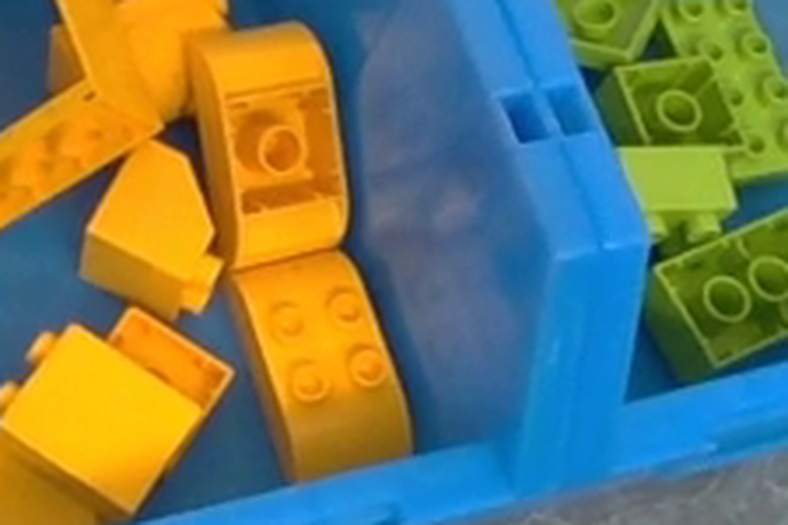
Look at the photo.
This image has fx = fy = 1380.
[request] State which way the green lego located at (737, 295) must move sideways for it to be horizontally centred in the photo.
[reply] left
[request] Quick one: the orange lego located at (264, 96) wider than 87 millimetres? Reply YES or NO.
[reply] NO
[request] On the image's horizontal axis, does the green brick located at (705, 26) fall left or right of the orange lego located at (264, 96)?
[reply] right
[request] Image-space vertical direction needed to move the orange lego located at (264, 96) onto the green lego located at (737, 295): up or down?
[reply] down
